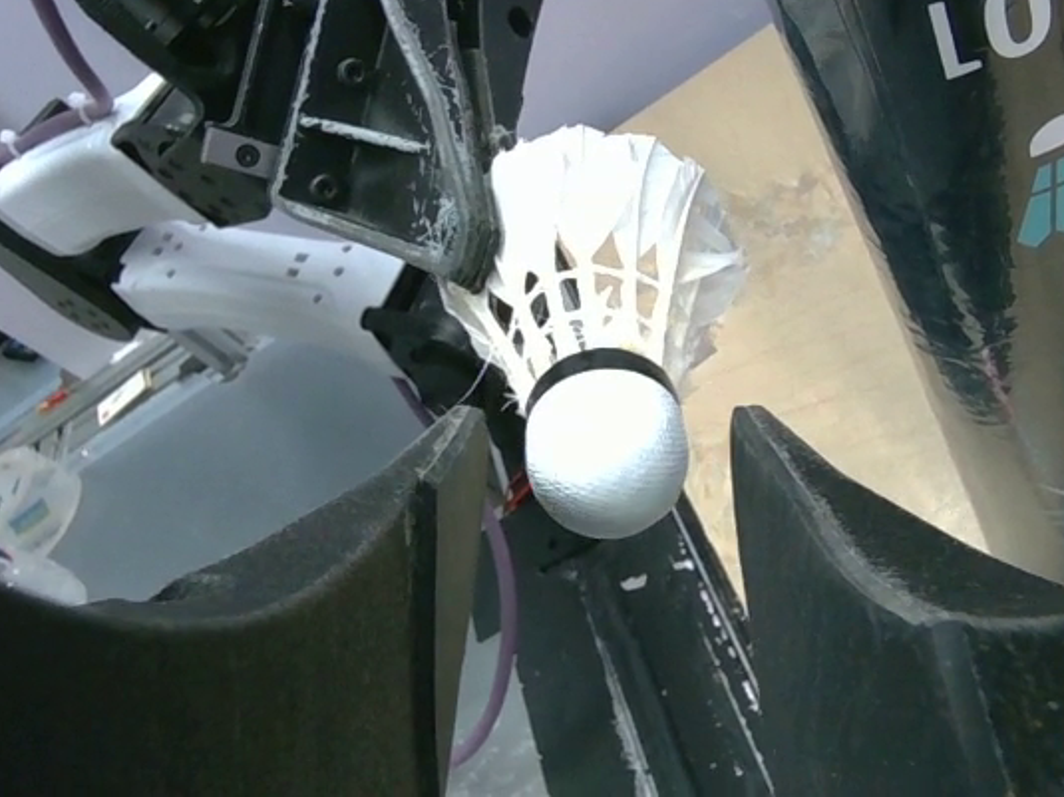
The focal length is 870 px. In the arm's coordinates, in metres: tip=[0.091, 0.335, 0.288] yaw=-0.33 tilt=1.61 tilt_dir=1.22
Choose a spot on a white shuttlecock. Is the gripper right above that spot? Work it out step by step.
White shuttlecock: at (603, 301)
Spot straight below the gripper: (607, 421)
Offset right in the picture ≈ 0.004 m
Offset up in the picture ≈ 0.019 m
Picture right, in the arm's axes = (cos(yaw), sin(yaw)) = (cos(-0.33), sin(-0.33)) = (0.946, -0.324)
Picture up, in the arm's axes = (-sin(yaw), cos(yaw)) = (0.324, 0.946)
Move = offset right × picture right + offset up × picture up = 0.004 × (0.946, -0.324) + 0.019 × (0.324, 0.946) = (0.010, 0.017) m
New position = tip + move = (0.091, 0.335) + (0.010, 0.017) = (0.101, 0.352) m
Length of the move = √(0.010² + 0.017²) = 0.01972 m
Lined up (within 0.02 m)? 0.01972 < 0.02, so yes
